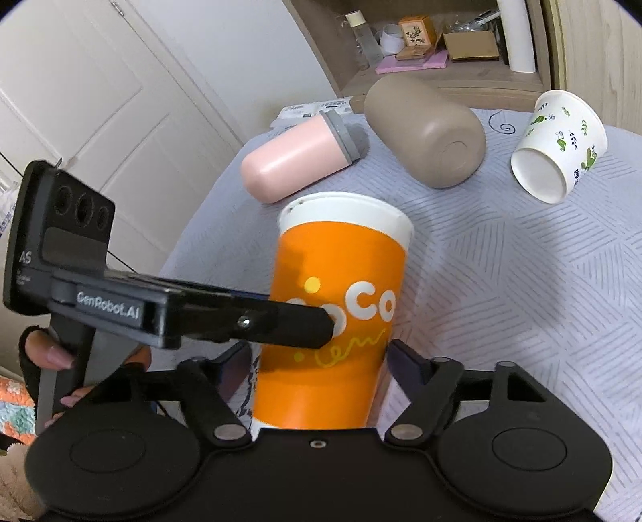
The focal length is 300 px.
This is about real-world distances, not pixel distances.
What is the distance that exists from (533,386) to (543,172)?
177 millimetres

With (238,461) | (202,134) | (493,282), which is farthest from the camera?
(202,134)

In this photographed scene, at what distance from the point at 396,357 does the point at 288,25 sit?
113.0 cm

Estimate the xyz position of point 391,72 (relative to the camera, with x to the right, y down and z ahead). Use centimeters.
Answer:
(17.0, -48.9, 56.7)

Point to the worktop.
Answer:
(522, 281)

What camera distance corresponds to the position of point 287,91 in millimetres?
1062

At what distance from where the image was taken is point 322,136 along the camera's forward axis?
0.257 metres

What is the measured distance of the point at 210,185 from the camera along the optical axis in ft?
4.402

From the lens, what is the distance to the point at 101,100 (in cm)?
78.1

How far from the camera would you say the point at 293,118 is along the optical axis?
2.886ft

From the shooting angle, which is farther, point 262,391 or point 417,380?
point 262,391

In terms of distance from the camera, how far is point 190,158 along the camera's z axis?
121.2cm

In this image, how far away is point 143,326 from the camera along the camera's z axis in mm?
82

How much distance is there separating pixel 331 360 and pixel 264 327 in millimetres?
31

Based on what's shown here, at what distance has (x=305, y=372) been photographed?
0.391ft

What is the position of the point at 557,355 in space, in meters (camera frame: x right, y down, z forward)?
(0.143, 0.046, 0.132)

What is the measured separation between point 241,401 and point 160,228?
1.201 m

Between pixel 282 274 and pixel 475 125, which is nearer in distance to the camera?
pixel 282 274
